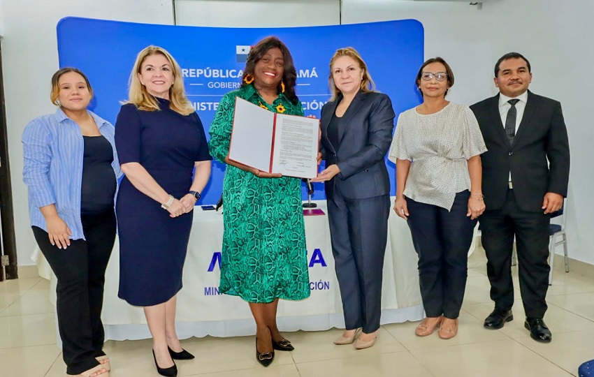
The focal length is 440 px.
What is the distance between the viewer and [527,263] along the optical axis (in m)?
2.62

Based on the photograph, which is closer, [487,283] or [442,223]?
[442,223]

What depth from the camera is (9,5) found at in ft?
13.9

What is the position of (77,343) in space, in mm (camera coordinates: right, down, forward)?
(-1069, 756, 2125)

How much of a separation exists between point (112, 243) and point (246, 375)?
38.5 inches

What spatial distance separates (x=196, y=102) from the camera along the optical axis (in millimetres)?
3768

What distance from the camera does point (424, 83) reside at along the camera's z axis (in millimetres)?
2504

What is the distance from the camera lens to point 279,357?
96.6 inches

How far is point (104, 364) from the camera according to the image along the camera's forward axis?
2.28 meters

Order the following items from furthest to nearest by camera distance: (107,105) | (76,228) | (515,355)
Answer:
(107,105)
(515,355)
(76,228)

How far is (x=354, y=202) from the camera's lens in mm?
2385

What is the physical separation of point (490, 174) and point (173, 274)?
6.22ft

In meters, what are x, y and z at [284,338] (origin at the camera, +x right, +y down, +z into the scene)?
(-0.08, 0.93, 2.71)

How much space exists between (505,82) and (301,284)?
5.54ft

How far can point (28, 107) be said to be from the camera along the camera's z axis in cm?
433

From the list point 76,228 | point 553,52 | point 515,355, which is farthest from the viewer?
point 553,52

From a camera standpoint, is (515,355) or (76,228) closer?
(76,228)

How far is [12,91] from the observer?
14.1 ft

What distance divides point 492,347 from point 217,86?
288 cm

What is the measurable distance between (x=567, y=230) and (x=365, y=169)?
120 inches

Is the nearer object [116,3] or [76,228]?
[76,228]

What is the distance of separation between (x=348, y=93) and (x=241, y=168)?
76 centimetres

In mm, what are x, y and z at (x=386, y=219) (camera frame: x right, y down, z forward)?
(505, 176, 2465)
